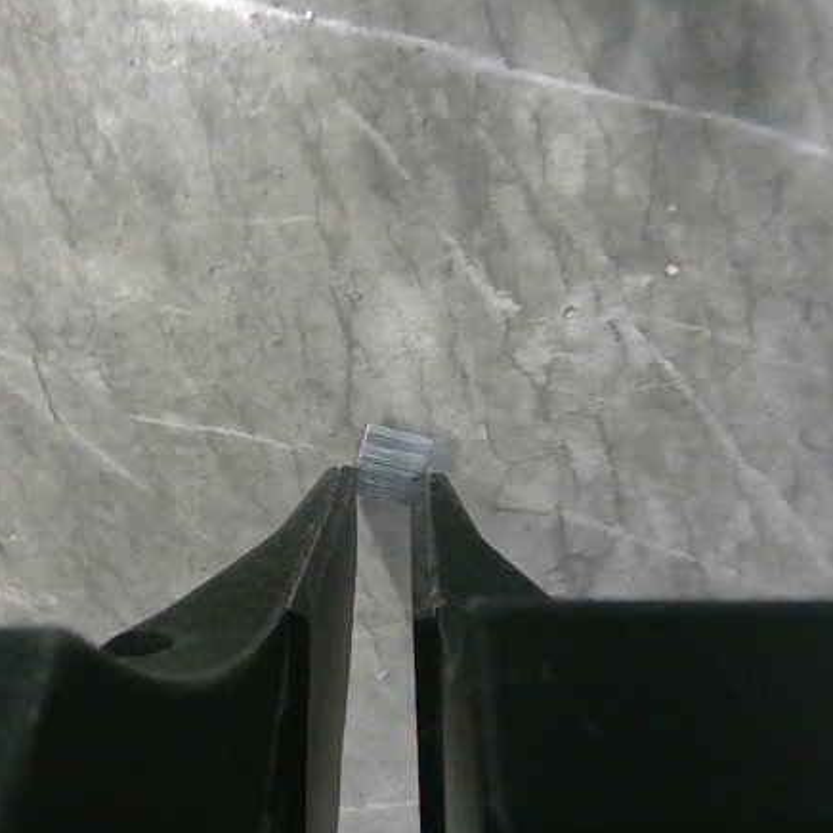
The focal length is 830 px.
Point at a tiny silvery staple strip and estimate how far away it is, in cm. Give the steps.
Location: (396, 451)
Edge pixels: (383, 498), (400, 431)
Apparent size = √((400 - 383)² + (498 - 431)²) = 69 px
True size ≈ 1.4 cm
Depth = focal length × true size / apparent size = 830 × 1.4 / 69 = 16.8 cm
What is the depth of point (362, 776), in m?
0.180
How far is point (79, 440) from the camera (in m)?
0.164
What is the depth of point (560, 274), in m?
0.145
